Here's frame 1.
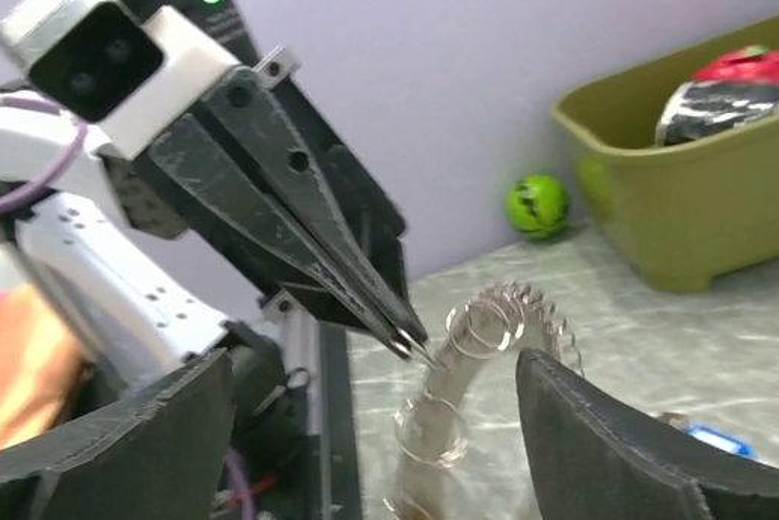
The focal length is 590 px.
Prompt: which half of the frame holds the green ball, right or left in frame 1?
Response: right

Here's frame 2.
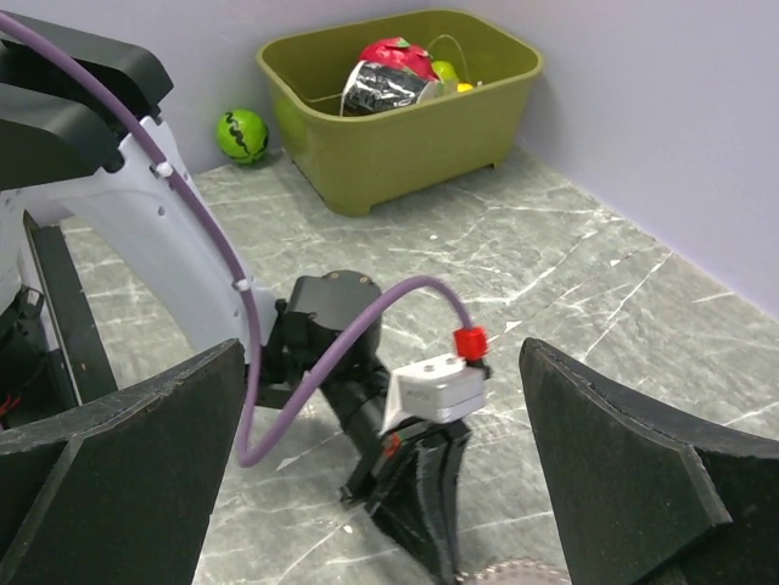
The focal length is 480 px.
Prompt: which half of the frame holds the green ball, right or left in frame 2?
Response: left

